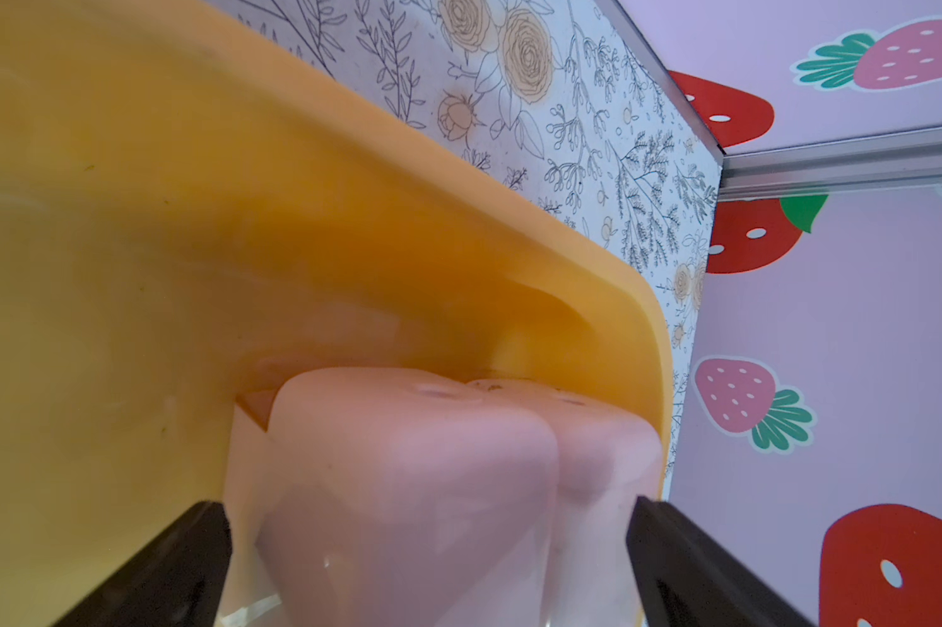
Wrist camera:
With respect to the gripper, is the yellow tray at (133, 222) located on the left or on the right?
left
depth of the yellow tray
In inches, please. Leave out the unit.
4.2
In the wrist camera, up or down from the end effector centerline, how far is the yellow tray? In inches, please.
2.2 up
